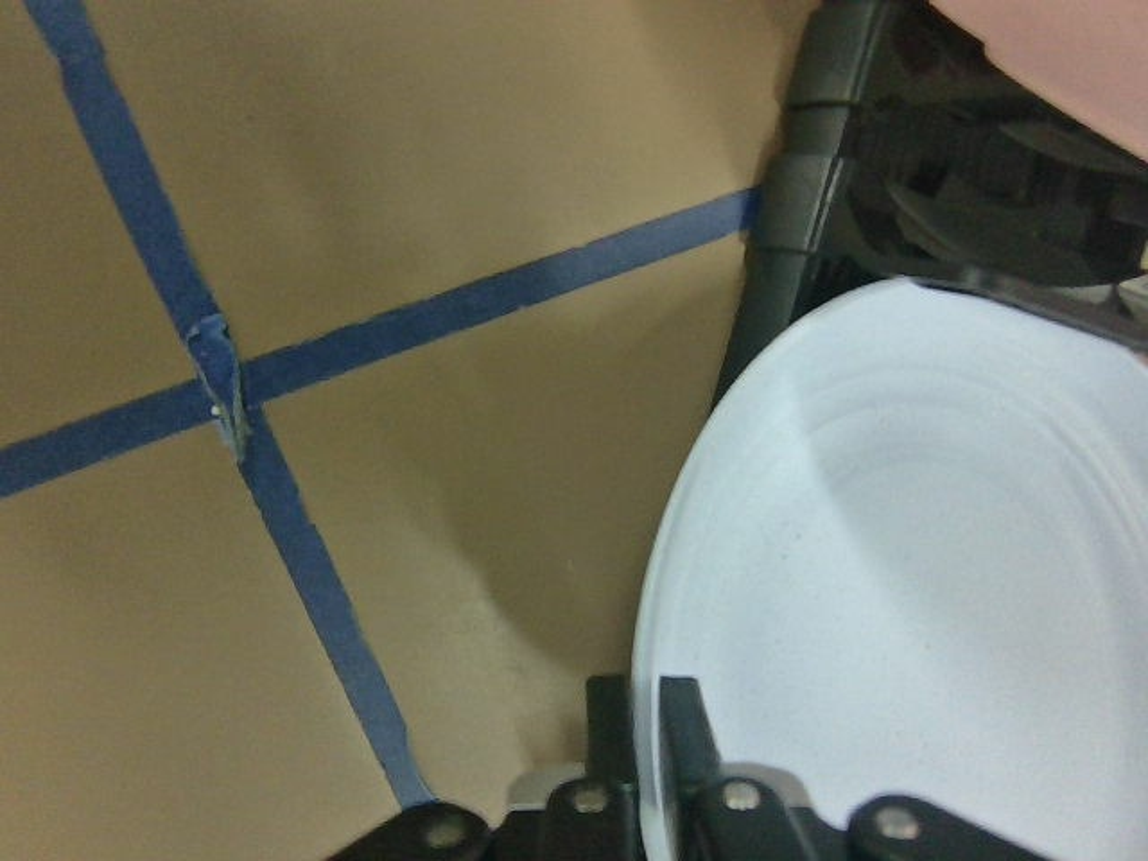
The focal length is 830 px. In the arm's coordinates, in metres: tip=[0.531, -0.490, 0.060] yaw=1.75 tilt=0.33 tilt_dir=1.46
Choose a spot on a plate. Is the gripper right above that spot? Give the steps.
Plate: at (899, 574)
Where the gripper would land: (554, 608)
Gap right in the picture ≈ 0.073 m
Gap up in the picture ≈ 0.015 m
Picture right, in the arm's axes = (cos(yaw), sin(yaw)) = (cos(1.75), sin(1.75)) = (-0.178, 0.984)
Picture up, in the arm's axes = (-sin(yaw), cos(yaw)) = (-0.984, -0.178)
Move = gap right × picture right + gap up × picture up = 0.073 × (-0.178, 0.984) + 0.015 × (-0.984, -0.178) = (-0.028, 0.069) m
Target = tip + move = (0.531, -0.490) + (-0.028, 0.069) = (0.503, -0.421) m
Distance to move = √((-0.028)² + 0.069²) = 0.074 m
Lined up (within 0.02 m)? 0.074 ≥ 0.02, so no
